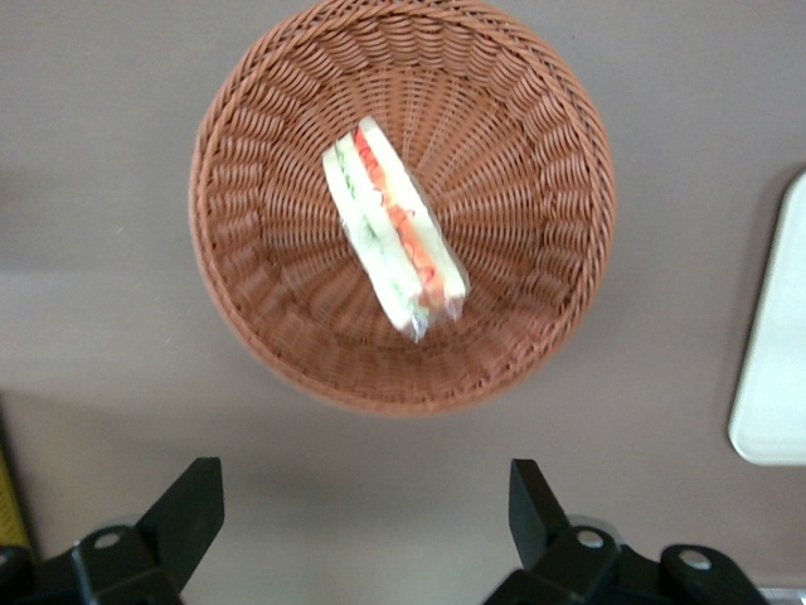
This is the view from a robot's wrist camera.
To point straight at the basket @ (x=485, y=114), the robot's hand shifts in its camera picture up.
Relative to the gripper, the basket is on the right.
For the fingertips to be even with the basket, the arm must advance 21.9 cm.
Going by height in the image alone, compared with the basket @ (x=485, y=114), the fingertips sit lower.
